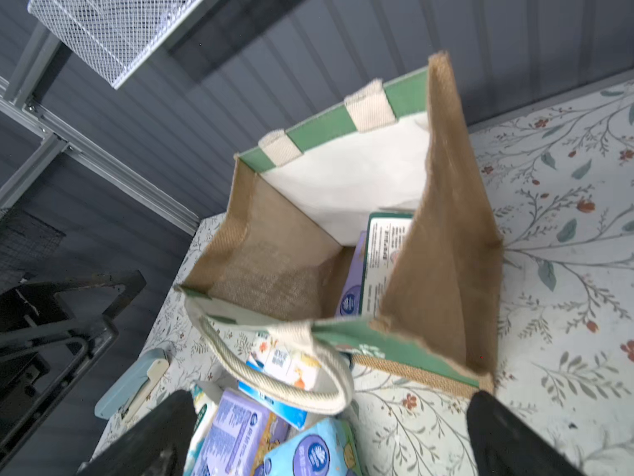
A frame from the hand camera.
### Along the tool's pointing axis, how far past the tip is the light blue pack at (313, 460)?
10.7 centimetres

### Operator question: is the light blue pack at (313, 460) on the right of the gripper?
no

